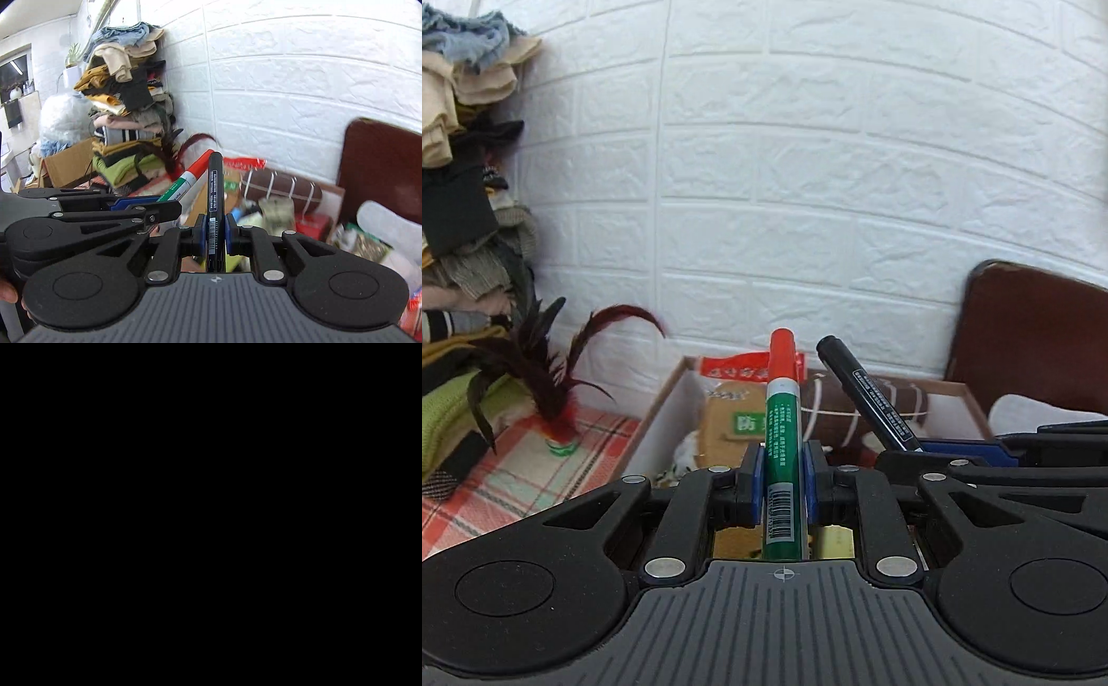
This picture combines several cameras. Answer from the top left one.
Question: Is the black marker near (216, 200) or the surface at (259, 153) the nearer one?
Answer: the black marker near (216, 200)

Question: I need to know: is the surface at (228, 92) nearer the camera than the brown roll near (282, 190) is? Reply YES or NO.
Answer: NO

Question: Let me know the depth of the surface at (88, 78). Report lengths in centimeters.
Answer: ~44 centimeters

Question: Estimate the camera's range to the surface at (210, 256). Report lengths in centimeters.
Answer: ~11 centimeters

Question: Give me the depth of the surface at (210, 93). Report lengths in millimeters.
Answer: ~472 millimeters

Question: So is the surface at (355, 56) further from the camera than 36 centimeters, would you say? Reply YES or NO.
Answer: NO

